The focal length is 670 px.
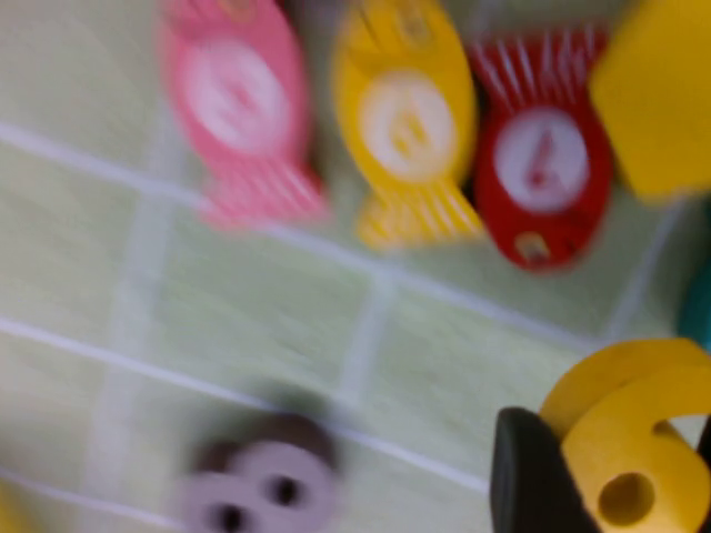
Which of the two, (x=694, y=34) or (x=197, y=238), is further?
(x=197, y=238)

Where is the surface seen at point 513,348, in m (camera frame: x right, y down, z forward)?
(0.040, 0.018, 0.160)

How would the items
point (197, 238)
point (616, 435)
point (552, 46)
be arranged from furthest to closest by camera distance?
point (197, 238)
point (552, 46)
point (616, 435)

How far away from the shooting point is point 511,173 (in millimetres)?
130

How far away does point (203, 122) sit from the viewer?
0.429 ft

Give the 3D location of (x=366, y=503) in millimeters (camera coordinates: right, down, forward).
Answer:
(5, 60, 177)

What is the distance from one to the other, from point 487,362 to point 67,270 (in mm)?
101

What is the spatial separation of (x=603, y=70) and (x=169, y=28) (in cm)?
8.2

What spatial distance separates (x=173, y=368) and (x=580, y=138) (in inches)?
4.18

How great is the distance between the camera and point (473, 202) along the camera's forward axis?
0.135 m

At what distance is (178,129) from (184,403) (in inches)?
2.69

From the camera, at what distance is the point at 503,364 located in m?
0.162

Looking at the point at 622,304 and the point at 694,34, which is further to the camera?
the point at 622,304

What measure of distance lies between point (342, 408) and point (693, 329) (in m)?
0.081

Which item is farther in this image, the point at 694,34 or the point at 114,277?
the point at 114,277

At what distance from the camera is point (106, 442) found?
6.82 inches

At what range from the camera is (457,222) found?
13.5 centimetres

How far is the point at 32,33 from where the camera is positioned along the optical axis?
137mm

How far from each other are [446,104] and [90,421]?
11.8 centimetres

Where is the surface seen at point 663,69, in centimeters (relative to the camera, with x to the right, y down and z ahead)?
(5.9, -3.8, 12.6)

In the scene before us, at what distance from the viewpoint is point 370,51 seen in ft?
0.403

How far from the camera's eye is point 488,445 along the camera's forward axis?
17.0cm

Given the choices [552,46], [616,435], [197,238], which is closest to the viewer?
[616,435]
